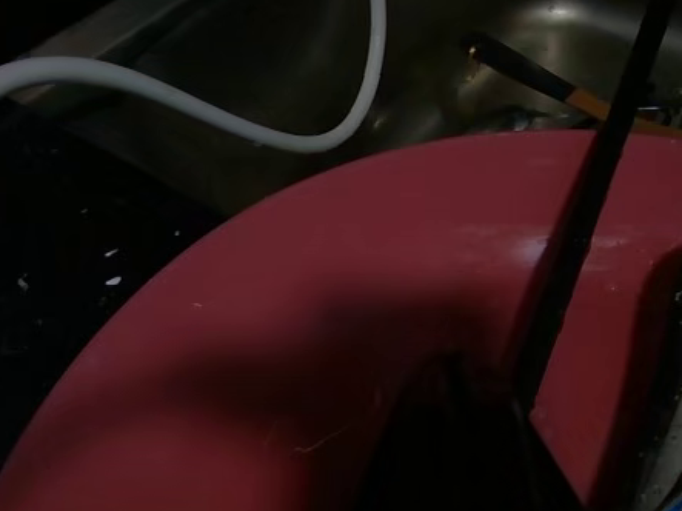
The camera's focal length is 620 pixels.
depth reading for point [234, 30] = 37.9 centimetres
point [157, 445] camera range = 13.0 centimetres
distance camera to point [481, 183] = 15.1 centimetres
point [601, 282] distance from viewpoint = 14.0 centimetres
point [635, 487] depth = 10.9 centimetres
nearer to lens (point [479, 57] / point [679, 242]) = point [679, 242]
